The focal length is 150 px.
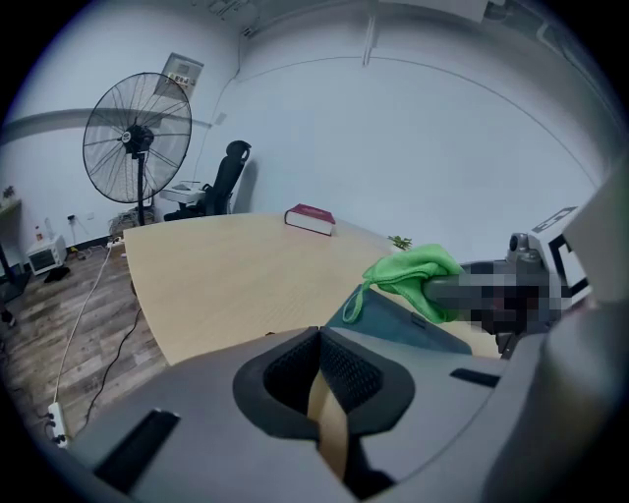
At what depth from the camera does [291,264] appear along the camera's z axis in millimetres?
280

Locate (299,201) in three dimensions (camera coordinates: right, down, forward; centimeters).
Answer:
(-15.3, -41.8, 118.3)

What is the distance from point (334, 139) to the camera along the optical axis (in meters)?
0.935

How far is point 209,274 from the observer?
0.612 feet

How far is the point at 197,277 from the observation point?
0.172m

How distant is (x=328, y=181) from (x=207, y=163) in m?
1.659

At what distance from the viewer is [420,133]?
2.247 ft

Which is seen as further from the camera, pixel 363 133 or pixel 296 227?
pixel 363 133

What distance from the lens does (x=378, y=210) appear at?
93.4 centimetres

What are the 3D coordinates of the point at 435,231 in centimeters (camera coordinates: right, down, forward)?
(75.1, -13.5, 79.8)

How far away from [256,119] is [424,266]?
186.9 centimetres

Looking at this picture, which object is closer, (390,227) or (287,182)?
(390,227)

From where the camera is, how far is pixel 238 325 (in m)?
0.136

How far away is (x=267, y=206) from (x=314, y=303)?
1.328 meters

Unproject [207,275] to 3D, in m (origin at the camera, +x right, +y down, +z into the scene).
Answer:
(-0.157, 0.033, 0.183)

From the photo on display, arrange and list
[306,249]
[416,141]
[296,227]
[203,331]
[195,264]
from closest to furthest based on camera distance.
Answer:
[203,331], [195,264], [306,249], [296,227], [416,141]

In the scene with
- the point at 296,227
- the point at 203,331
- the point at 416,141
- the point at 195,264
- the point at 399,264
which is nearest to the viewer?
the point at 203,331

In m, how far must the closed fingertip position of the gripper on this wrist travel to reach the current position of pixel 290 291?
0.112

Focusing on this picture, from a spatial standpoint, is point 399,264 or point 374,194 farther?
point 374,194

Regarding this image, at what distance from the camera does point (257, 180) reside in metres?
1.318

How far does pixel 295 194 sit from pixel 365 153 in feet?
2.036

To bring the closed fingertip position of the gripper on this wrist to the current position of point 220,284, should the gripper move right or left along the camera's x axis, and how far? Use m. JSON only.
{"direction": "left", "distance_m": 0.139}

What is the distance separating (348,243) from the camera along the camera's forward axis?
0.512 metres

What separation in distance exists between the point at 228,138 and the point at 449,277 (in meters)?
2.182

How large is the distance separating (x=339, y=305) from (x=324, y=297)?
25 millimetres

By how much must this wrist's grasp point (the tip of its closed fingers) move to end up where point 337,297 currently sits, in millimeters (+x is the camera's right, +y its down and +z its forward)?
(23, 18, 120)

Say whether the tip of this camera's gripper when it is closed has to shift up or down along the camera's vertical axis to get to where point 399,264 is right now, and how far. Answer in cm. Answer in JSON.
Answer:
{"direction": "up", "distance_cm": 3.9}
